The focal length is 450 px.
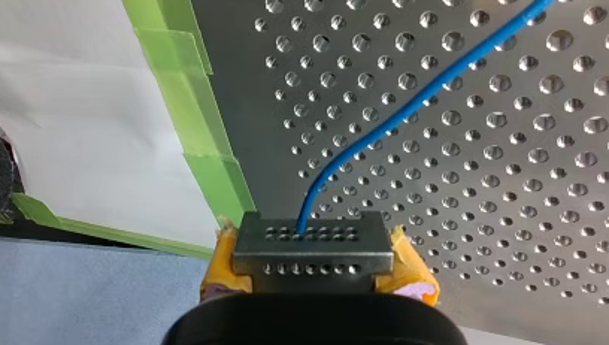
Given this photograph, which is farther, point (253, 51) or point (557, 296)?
point (557, 296)

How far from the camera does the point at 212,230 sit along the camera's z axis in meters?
0.39

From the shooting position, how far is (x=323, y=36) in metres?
0.22

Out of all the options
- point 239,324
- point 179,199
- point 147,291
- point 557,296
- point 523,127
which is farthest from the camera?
point 147,291

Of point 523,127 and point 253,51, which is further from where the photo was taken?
point 253,51

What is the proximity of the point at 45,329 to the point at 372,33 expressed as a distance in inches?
23.87

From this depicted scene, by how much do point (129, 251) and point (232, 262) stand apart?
0.41 meters

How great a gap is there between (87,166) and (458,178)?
1.021 feet

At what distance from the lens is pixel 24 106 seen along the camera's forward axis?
0.37m

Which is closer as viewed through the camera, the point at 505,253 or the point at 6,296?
the point at 505,253

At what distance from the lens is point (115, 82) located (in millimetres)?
298

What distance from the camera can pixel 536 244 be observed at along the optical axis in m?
0.26

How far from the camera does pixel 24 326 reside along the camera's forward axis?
1.971 ft

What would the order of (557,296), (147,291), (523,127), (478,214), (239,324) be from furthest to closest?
(147,291) > (557,296) > (478,214) > (523,127) > (239,324)

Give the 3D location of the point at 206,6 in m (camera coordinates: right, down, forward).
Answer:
(-0.049, -0.083, 0.229)

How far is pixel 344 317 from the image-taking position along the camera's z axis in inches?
3.06

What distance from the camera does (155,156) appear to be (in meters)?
0.34

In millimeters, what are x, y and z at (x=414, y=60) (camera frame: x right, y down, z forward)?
(50, -51, 208)

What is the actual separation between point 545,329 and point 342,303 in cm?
29.7

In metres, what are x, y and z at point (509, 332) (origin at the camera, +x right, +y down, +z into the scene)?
(0.152, 0.119, 0.333)

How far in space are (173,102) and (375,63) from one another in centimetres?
13.8

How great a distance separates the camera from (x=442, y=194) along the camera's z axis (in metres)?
0.26

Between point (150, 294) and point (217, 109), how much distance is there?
1.051ft
